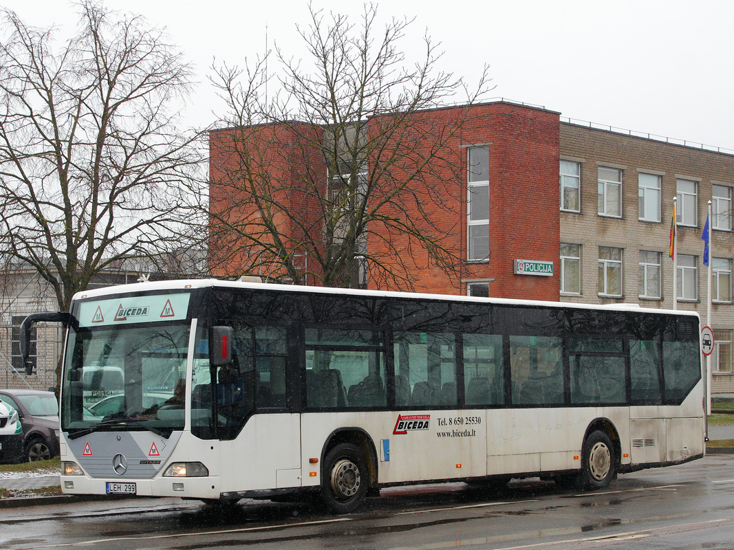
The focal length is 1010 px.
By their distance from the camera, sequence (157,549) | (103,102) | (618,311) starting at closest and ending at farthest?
(157,549) → (618,311) → (103,102)

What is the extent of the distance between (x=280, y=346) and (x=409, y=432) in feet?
7.88

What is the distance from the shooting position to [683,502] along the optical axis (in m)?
13.7

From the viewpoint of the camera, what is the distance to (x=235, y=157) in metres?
24.0

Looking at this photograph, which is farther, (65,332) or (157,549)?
(65,332)

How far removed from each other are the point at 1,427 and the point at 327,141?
28.4 ft

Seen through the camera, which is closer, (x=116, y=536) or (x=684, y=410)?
(x=116, y=536)

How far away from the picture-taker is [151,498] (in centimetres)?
1545

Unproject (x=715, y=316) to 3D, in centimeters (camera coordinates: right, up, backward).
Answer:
(1673, -200, -4861)

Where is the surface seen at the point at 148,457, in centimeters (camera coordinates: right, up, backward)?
(-248, -207, -1143)

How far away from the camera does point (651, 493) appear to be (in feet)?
49.7

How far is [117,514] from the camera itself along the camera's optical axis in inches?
520

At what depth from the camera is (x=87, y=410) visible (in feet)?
39.7

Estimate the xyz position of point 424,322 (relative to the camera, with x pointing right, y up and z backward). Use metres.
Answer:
(0.79, -0.65, -13.99)

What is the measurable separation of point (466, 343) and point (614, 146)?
101 ft

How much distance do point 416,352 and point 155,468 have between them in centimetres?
408

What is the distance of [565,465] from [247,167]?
8959 mm

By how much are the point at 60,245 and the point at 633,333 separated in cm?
1171

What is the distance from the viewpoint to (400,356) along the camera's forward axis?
13584 mm

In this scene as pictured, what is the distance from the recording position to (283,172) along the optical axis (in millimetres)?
22807

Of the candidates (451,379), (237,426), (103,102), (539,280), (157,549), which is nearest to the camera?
(157,549)

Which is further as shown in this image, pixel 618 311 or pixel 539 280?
pixel 539 280

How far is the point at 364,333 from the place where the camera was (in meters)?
13.2
